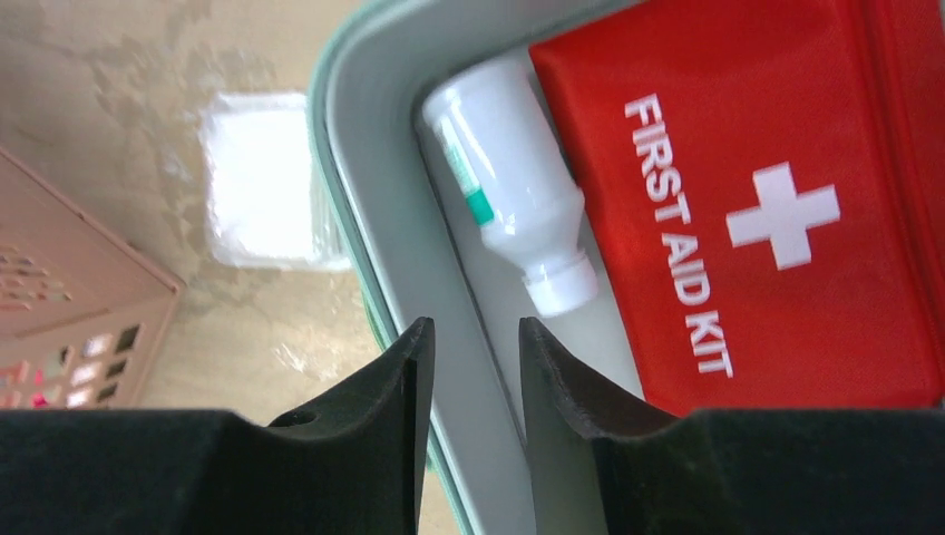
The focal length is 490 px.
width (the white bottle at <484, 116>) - 41 mm
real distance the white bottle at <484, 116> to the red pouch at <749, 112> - 97 mm
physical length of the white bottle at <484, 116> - 102 mm
